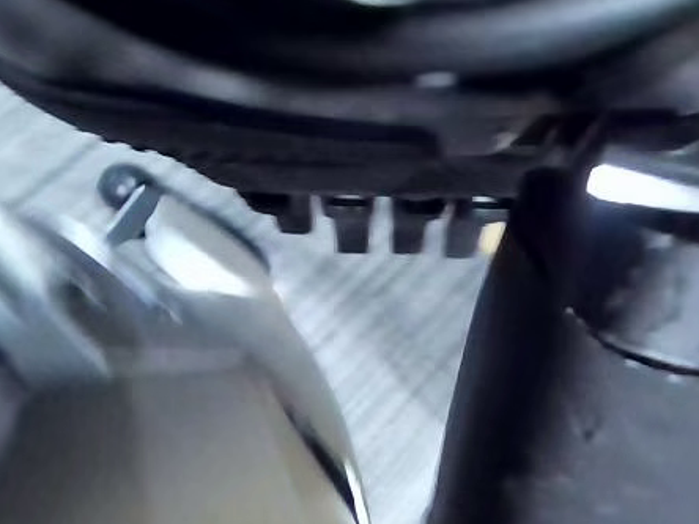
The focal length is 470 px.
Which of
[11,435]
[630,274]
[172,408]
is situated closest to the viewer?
[630,274]

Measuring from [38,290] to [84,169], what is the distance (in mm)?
541

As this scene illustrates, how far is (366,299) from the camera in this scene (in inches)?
25.85

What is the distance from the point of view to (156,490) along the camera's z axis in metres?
0.103

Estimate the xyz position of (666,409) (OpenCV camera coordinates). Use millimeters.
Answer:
(30, 14, 41)

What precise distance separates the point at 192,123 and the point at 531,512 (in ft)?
0.196

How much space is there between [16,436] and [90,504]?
0.020 metres

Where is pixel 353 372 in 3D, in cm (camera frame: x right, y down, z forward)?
(0.6, 15.4, 65.2)

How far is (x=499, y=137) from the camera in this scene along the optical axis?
0.056 metres

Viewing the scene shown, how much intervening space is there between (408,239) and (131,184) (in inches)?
22.23

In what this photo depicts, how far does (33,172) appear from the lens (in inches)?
23.98

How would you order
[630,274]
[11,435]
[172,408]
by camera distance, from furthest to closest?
[172,408]
[11,435]
[630,274]

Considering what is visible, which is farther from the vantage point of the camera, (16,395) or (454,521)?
(16,395)

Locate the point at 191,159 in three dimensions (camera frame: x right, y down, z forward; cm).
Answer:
(-2.3, -1.5, 7.6)

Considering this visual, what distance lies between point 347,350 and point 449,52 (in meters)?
0.622

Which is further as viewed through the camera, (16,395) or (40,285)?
(40,285)

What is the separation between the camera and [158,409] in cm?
12.4

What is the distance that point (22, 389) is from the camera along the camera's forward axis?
10.7 cm

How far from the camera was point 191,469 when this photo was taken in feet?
0.373

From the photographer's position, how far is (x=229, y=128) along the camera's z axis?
0.063 metres

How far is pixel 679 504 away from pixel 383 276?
2.028 ft

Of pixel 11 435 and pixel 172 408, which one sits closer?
pixel 11 435

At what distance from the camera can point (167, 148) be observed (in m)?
0.071
